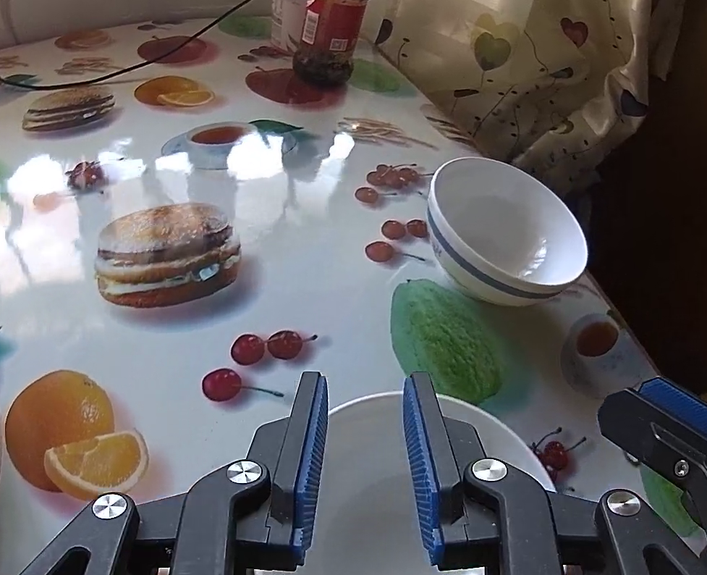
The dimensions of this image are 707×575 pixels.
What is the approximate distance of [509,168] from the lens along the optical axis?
11.59 inches

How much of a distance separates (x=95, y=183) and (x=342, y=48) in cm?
27.0

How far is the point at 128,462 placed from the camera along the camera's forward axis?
0.592 feet

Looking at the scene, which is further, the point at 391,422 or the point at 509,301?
the point at 509,301

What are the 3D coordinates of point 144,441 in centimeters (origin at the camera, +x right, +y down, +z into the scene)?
(-10.1, 7.5, 18.9)

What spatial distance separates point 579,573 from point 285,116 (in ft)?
1.297

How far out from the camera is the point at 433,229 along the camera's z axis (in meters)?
0.251

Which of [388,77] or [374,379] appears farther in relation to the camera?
[388,77]

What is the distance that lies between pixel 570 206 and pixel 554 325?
1.757 ft

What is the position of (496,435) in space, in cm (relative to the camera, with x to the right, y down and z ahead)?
(5.4, 5.7, 15.7)

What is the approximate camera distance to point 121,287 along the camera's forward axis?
23.6 centimetres

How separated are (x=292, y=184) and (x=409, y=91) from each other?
22.9 centimetres

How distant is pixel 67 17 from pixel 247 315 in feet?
1.668

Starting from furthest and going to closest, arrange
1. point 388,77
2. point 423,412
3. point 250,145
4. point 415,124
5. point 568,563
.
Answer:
point 388,77 → point 415,124 → point 250,145 → point 423,412 → point 568,563

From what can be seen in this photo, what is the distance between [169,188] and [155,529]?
27.3 centimetres

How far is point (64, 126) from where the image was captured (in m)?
0.310

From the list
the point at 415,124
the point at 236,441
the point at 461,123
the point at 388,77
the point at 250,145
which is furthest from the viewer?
the point at 461,123

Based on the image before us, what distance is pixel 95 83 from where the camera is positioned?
1.178 feet

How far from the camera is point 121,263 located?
0.246 metres

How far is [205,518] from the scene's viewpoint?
2.61 inches

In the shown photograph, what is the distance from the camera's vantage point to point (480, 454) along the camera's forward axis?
0.088m

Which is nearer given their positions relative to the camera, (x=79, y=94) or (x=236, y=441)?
(x=236, y=441)

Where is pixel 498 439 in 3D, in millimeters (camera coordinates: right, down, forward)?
(55, 58, 156)
